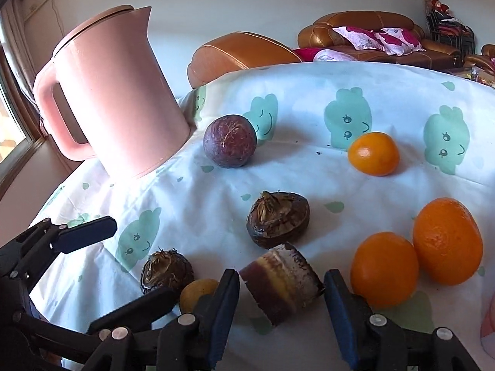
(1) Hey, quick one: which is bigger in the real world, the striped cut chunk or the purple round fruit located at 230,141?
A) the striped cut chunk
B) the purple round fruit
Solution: B
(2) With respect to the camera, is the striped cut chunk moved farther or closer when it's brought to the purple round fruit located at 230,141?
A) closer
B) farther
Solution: B
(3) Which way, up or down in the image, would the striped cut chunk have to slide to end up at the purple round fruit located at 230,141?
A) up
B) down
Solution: A
